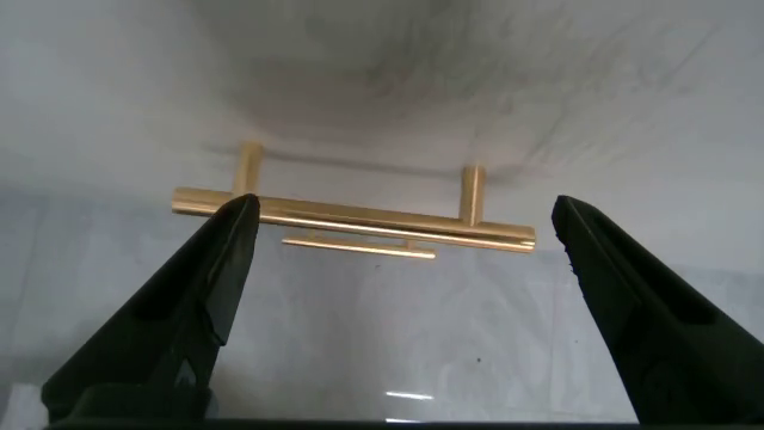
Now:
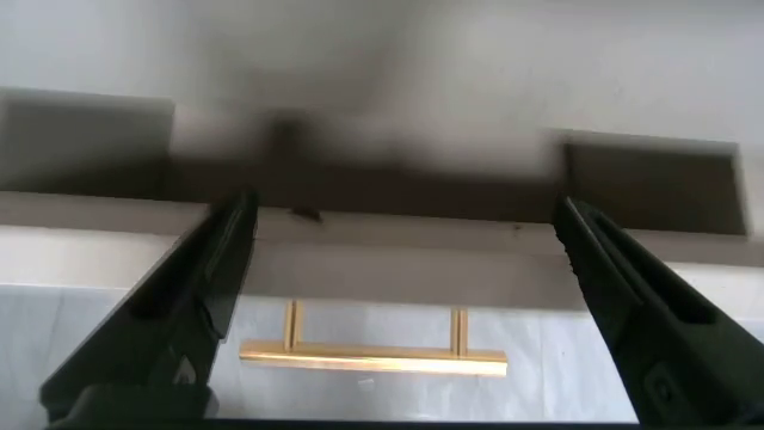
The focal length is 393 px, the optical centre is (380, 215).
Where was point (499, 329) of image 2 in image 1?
[508, 309]
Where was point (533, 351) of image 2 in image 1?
[543, 336]
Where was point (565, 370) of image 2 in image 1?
[576, 359]
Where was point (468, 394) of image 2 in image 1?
[468, 376]
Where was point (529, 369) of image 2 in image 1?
[537, 354]
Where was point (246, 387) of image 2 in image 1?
[228, 351]
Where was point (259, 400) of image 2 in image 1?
[242, 366]
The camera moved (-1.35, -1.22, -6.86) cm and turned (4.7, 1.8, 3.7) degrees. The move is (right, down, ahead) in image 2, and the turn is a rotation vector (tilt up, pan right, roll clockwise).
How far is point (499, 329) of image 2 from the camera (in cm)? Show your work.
Same point in image 1: (508, 309)
Lens distortion: small
Corrected for the turn = (508, 309) rotated by (-4.7, -1.8, -3.7) degrees = (504, 334)
Disparity in x = 504 - 499 = 5 px, too small to triangulate
Estimated depth ≈ 67.0 cm
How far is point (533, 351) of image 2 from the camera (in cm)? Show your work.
Same point in image 1: (543, 336)
Lens distortion: small
Corrected for the turn = (543, 336) rotated by (-4.7, -1.8, -3.7) degrees = (542, 360)
Disparity in x = 542 - 533 = 9 px, too small to triangulate
Estimated depth ≈ 66.5 cm
